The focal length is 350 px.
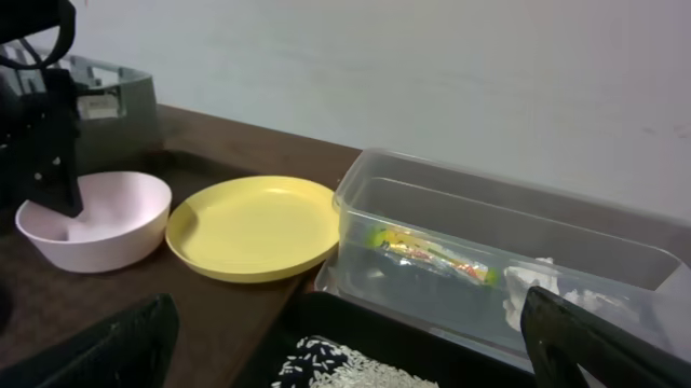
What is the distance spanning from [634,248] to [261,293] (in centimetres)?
36.2

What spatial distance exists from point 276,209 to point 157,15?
47.5cm

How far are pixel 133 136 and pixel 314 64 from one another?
302mm

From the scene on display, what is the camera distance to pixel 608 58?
0.47m

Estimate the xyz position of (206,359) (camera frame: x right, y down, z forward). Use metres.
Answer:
(-0.099, 0.122, 0.254)

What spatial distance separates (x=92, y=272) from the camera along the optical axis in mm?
310

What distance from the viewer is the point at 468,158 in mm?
592

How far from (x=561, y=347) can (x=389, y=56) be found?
0.54m

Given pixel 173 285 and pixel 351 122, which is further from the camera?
pixel 351 122

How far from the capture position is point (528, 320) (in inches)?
3.47

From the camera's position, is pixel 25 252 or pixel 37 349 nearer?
pixel 37 349

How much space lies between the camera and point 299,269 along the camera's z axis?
0.32 m

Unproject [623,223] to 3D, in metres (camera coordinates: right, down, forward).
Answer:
(0.273, 0.030, 0.337)

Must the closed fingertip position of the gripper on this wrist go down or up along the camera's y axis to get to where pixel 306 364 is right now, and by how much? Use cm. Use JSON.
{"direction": "down", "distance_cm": 9.4}

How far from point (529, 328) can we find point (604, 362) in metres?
0.03

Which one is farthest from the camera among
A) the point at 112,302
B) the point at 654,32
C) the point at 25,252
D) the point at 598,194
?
the point at 598,194

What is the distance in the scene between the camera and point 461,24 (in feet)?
1.65

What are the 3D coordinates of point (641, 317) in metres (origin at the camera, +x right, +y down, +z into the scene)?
(0.264, 0.110, 0.306)

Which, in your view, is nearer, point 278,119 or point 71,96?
point 71,96

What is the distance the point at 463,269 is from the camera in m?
0.34

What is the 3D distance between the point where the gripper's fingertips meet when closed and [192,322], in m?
0.23

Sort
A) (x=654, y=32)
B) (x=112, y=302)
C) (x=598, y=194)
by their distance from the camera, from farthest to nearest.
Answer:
(x=598, y=194)
(x=654, y=32)
(x=112, y=302)

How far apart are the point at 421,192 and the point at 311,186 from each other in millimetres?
135

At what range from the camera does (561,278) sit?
31.9cm

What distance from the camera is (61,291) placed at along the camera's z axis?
0.943ft

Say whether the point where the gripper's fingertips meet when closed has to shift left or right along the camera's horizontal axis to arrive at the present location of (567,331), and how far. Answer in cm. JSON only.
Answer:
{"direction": "right", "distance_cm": 4.8}

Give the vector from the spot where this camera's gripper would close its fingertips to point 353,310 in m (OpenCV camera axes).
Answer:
(0.009, 0.060, 0.184)
